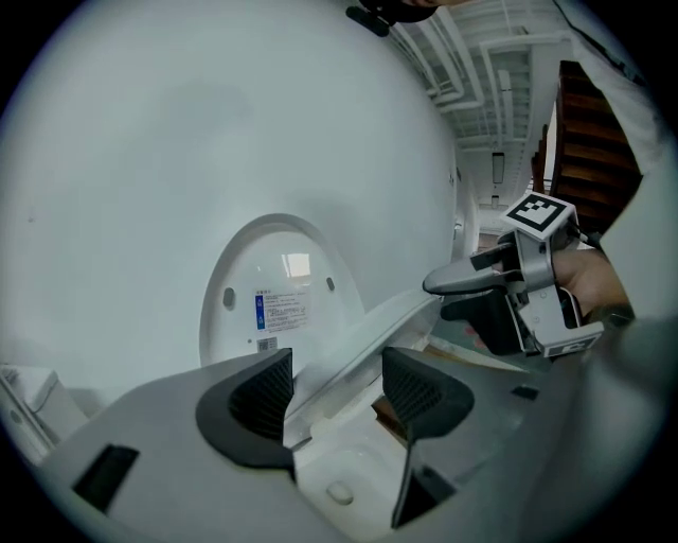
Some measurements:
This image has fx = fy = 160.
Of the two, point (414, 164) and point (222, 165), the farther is point (414, 164).
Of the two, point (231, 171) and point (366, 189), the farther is point (366, 189).
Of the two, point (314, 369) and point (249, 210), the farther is point (249, 210).
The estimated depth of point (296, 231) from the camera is 41.1 cm.
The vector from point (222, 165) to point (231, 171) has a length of 2.5 cm.
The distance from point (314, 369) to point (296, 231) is 37.6 cm.
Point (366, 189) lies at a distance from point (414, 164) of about 55.1 cm.
